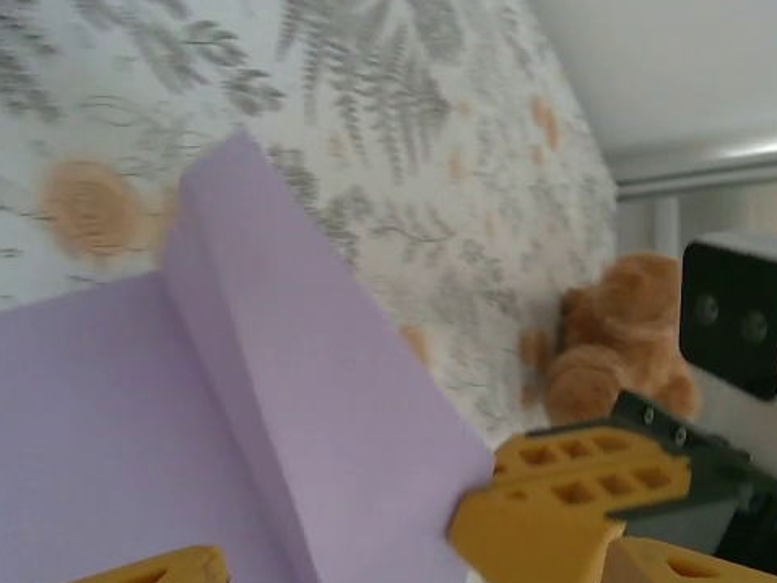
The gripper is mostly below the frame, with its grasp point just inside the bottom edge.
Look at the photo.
Question: on the wrist cam picture how far up or down is the floral cloth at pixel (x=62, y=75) from where the fingers aim
Answer: up by 6.1 centimeters

Question: how much further forward from the fingertips to the floral cloth
Answer: 11.7 centimeters

Question: How far laterally do the gripper fingers have to travel to be aligned with the floral cloth?
Answer: left by 9.6 centimeters

